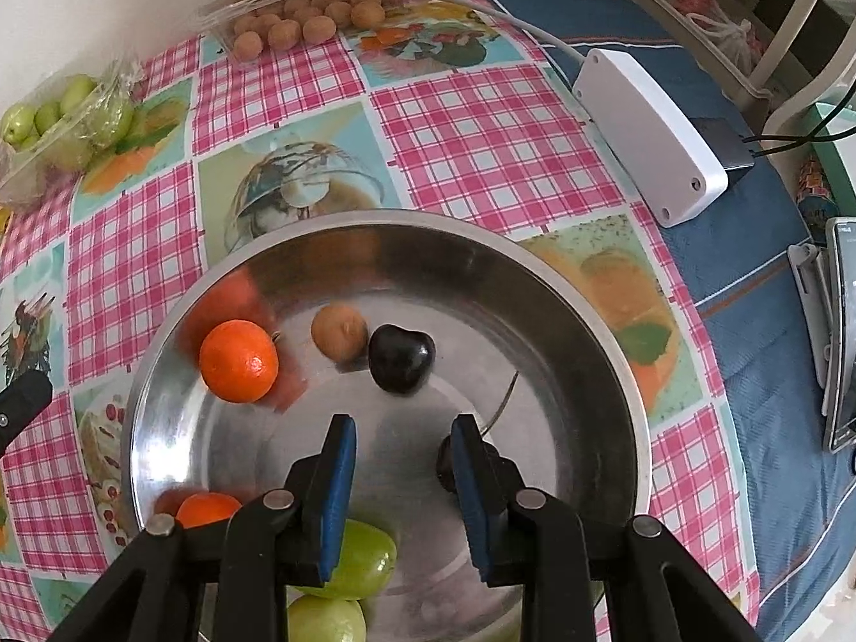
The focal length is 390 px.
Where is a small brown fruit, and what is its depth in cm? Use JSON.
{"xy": [339, 332], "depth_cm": 17.4}
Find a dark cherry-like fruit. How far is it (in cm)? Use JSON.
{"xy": [403, 355], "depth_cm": 16.0}
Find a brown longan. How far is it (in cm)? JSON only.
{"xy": [318, 29], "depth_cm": 23.3}
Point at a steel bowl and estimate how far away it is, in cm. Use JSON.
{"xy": [498, 314], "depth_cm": 17.6}
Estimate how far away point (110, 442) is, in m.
0.179
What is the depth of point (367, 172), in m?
0.208
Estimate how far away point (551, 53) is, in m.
0.229
